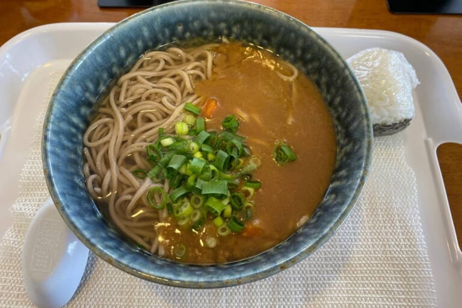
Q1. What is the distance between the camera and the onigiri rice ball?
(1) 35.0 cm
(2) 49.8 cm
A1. (1)

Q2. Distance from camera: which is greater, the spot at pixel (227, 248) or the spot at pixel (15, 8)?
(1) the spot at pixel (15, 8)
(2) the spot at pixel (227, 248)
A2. (1)

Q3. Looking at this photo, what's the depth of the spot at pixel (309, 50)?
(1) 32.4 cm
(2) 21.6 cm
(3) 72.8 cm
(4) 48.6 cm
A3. (1)

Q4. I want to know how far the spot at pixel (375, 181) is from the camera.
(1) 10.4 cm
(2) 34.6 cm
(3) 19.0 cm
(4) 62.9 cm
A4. (2)

